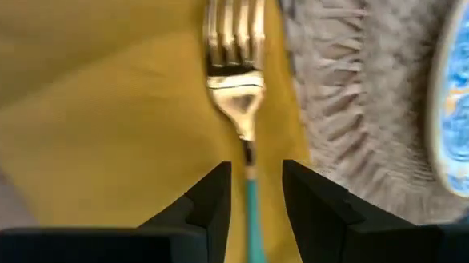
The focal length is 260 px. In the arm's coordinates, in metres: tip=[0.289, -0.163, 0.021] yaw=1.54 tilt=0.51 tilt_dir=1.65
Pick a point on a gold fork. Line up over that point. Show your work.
Gold fork: pixel (234, 69)
Spot straight below the gripper: (236, 157)
Offset right in the picture ≈ -0.001 m
Offset up in the picture ≈ 0.042 m
Picture right, in the arm's axes = (cos(yaw), sin(yaw)) = (cos(1.54), sin(1.54)) = (0.031, 1.000)
Picture up, in the arm's axes = (-sin(yaw), cos(yaw)) = (-1.000, 0.031)
Move = offset right * picture right + offset up * picture up = -0.001 * (0.031, 1.000) + 0.042 * (-1.000, 0.031) = (-0.042, 0.000) m
Goal = tip + move = (0.289, -0.163) + (-0.042, 0.000) = (0.247, -0.163) m
Length of the move = sqrt((-0.042)^2 + 0.000^2) = 0.042 m
Lined up already (within 0.02 m)? 0.042 >= 0.02, so no
